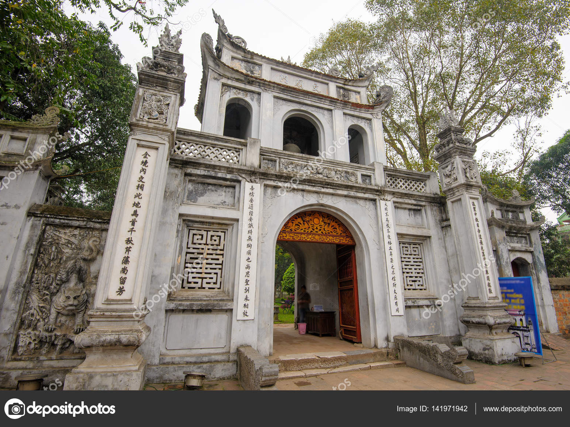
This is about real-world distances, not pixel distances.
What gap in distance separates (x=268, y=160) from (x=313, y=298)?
546cm

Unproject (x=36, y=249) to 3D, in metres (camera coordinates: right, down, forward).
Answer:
(-3.96, 0.58, 4.46)

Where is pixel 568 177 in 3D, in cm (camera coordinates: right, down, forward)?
(1645, -212, 1644)

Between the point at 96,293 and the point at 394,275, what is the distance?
5.61 m

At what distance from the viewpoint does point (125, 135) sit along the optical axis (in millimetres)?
11521

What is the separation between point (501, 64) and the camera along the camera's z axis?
11692mm

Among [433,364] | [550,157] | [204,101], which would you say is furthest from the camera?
[550,157]

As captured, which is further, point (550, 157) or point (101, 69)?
point (550, 157)

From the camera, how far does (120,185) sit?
436cm

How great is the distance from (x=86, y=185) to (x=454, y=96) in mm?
17437

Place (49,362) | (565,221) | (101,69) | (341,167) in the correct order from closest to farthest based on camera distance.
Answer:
1. (49,362)
2. (341,167)
3. (101,69)
4. (565,221)

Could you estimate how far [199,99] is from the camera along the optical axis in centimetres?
1012

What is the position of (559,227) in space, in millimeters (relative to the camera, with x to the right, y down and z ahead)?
(29156, 1505, 30085)

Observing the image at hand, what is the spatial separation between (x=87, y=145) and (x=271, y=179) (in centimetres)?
955

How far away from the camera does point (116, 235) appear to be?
13.3 feet

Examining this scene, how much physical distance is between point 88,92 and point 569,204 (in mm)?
24857

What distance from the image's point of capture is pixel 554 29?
36.4 feet

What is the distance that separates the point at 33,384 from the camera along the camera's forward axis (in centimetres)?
373

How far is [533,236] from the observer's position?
334 inches

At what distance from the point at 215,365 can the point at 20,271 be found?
3354mm

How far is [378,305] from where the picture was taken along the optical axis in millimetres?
6115

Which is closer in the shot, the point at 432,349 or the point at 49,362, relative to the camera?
the point at 49,362

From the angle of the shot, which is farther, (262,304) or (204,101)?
(204,101)
